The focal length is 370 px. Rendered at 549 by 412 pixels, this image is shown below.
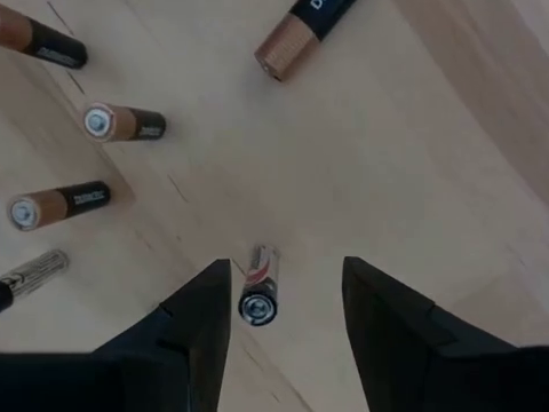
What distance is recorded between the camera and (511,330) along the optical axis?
0.464 ft

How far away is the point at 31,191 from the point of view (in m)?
0.135

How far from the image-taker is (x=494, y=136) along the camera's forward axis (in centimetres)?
13.0

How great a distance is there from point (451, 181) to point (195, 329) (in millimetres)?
105

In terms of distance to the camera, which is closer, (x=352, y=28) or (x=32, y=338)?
(x=352, y=28)

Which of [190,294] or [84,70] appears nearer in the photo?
[190,294]

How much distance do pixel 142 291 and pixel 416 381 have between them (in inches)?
4.19

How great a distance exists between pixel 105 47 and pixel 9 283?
0.279 ft

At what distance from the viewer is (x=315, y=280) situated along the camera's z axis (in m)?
0.139

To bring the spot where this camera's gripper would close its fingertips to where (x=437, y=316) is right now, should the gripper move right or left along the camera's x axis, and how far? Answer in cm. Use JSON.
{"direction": "right", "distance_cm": 2.8}

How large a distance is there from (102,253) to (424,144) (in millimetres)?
124

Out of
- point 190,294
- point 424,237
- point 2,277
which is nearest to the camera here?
point 190,294

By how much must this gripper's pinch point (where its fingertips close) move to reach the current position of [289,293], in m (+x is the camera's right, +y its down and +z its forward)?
(0.004, 0.013, 0.031)

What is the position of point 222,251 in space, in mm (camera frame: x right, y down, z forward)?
(-20, 17, 138)

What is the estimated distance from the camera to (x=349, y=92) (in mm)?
128

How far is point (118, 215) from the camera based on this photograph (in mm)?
136

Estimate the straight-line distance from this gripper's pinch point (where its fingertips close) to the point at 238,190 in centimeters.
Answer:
3.8

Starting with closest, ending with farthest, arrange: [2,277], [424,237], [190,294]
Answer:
1. [190,294]
2. [2,277]
3. [424,237]

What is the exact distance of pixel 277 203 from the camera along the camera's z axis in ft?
0.441

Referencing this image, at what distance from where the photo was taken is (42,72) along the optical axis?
0.127m

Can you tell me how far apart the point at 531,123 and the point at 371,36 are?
0.060m

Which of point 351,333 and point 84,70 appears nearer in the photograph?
point 351,333

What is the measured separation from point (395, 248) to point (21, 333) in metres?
0.153

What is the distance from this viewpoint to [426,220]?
0.135 meters

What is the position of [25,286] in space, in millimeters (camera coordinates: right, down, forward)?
(-82, 26, 115)

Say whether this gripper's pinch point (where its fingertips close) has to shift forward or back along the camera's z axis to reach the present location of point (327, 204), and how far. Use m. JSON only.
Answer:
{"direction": "forward", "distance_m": 0.025}

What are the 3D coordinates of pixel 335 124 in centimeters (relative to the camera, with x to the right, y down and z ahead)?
(2.1, -2.8, 13.0)
